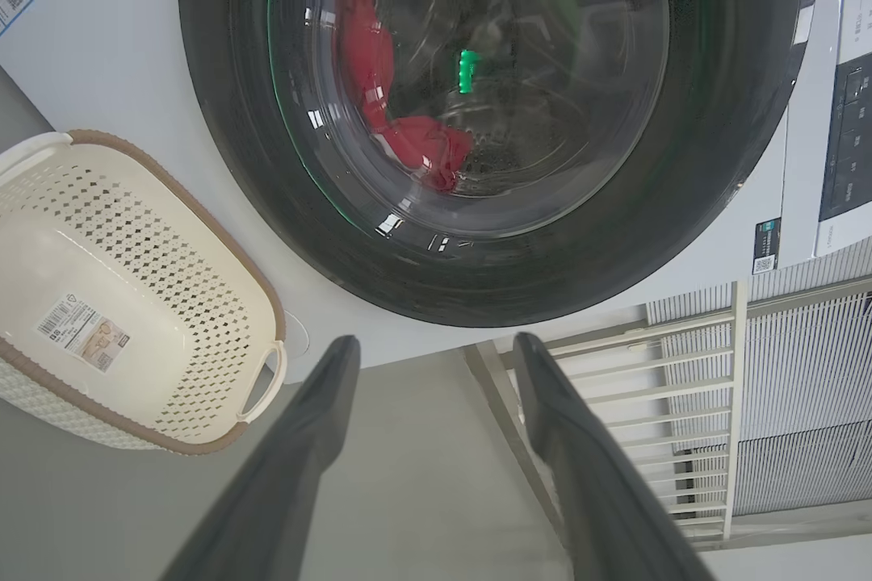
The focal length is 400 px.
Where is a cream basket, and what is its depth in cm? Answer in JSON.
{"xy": [99, 307], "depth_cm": 41.5}
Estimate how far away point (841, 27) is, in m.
0.295
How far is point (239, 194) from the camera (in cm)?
42.7
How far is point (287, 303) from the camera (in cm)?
51.0
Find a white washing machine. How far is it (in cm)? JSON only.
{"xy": [484, 168], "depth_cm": 47.2}
